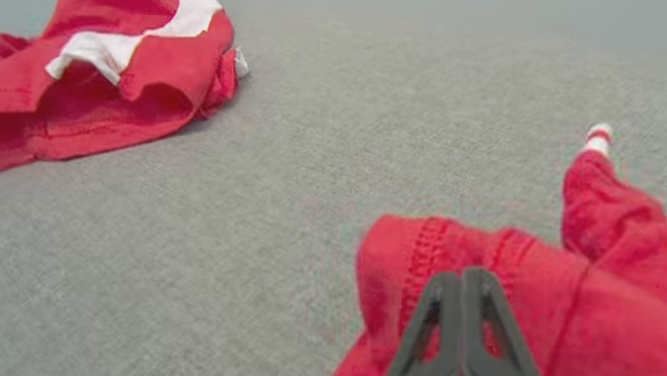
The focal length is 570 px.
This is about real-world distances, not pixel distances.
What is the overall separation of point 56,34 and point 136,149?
17.8cm

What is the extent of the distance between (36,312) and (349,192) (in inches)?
4.89

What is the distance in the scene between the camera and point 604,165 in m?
0.141

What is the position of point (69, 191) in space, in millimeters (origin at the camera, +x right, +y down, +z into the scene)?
(-123, 3, 299)

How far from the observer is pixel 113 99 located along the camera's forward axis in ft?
1.083

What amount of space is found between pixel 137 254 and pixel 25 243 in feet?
0.210

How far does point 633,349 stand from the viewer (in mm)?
92

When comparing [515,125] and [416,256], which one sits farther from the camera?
[515,125]

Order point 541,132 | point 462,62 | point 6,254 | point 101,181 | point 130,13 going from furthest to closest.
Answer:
point 130,13
point 462,62
point 101,181
point 6,254
point 541,132

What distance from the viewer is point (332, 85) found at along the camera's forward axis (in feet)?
1.072

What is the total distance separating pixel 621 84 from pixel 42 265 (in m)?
0.272

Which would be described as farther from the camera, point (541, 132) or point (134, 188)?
point (134, 188)

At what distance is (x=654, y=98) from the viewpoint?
0.251m

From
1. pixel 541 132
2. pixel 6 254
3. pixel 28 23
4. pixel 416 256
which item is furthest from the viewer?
pixel 28 23

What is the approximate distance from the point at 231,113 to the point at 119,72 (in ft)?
0.193

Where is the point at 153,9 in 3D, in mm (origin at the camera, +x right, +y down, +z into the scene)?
(-135, -136, 485)

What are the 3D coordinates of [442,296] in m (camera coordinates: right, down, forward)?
(0.018, 0.018, 0.091)

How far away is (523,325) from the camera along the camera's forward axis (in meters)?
0.103

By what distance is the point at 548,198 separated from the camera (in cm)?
20.2

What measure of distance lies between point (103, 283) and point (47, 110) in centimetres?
13.7

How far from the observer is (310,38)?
1.338ft

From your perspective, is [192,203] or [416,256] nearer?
[416,256]

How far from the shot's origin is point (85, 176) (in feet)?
1.006
